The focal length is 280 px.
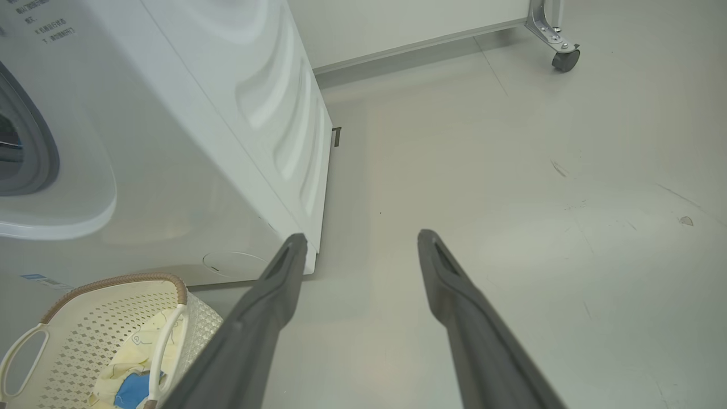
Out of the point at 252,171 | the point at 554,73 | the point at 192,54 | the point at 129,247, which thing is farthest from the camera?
the point at 554,73

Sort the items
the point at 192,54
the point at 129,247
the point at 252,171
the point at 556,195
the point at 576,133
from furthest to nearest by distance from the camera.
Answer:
the point at 576,133, the point at 556,195, the point at 129,247, the point at 252,171, the point at 192,54

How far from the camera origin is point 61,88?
0.20 meters

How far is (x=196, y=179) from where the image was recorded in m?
0.28

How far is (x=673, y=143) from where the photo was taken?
478mm

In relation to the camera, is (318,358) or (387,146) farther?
(387,146)

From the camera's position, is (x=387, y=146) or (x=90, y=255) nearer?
(x=90, y=255)

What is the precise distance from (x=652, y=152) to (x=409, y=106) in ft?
1.62

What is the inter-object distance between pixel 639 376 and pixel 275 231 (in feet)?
1.56

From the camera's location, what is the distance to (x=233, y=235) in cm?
36.5

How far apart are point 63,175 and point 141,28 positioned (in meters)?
0.23

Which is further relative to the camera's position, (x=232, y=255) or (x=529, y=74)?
(x=529, y=74)

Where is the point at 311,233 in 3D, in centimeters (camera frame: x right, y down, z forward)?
(-8.8, 5.5, 47.3)

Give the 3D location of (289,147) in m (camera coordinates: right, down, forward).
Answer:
(-0.116, -0.083, 0.436)

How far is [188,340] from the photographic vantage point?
0.36 m

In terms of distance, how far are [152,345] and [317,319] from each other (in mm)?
276

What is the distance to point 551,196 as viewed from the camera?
0.48 metres

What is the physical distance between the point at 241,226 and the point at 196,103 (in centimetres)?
15.6

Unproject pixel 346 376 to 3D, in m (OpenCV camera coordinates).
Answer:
(-0.025, 0.246, 0.385)

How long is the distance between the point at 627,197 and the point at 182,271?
0.74 metres

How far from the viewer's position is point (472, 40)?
835mm

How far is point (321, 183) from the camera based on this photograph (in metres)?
0.56

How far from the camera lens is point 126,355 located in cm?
44.4
